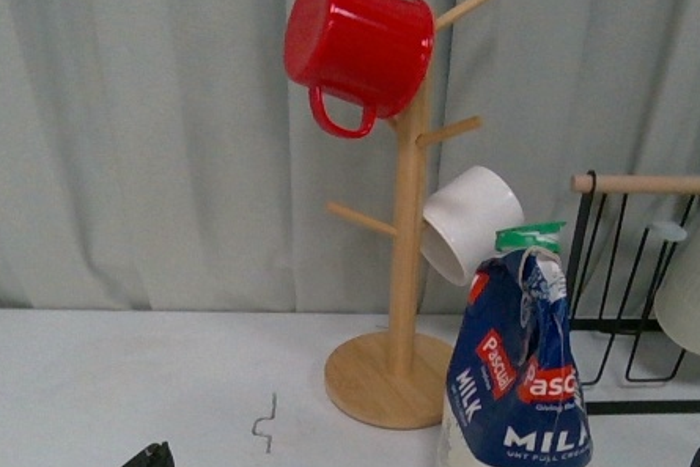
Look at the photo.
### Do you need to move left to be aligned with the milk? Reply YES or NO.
NO

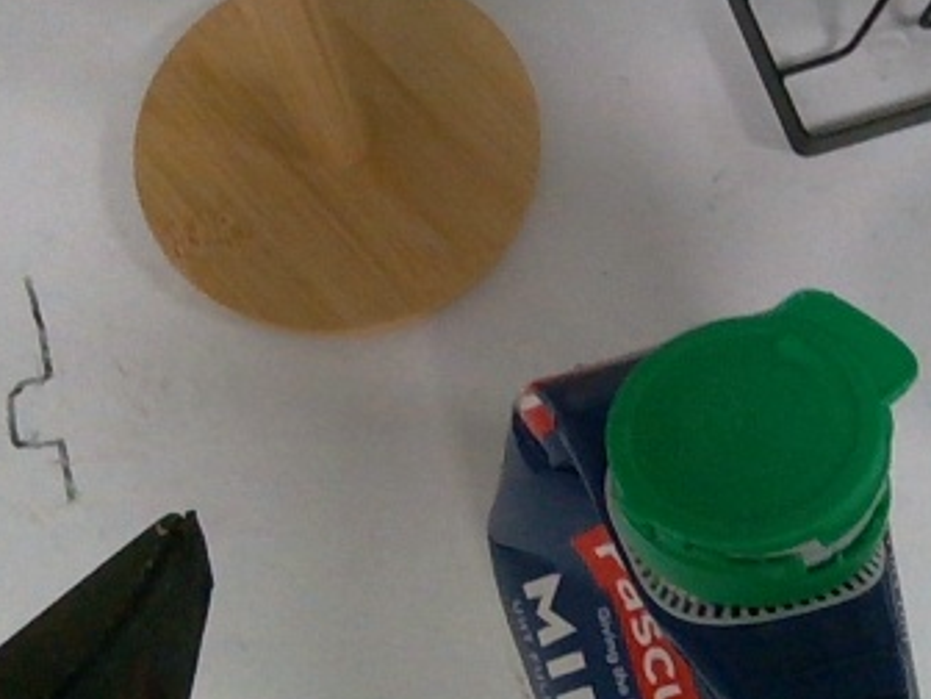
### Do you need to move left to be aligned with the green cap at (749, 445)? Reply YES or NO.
NO

